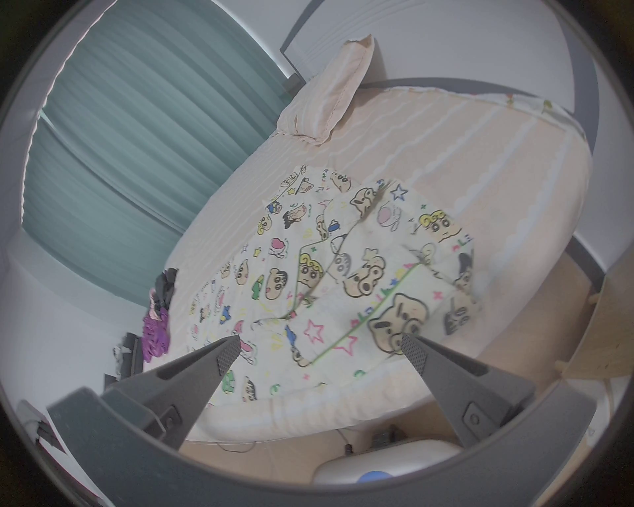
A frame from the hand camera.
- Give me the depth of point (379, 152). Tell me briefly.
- The depth is 29.1 cm.
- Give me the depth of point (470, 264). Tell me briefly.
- The depth is 13.3 cm.
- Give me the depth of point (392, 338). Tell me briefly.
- The depth is 12.5 cm.
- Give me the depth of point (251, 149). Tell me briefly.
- The depth is 134.2 cm.
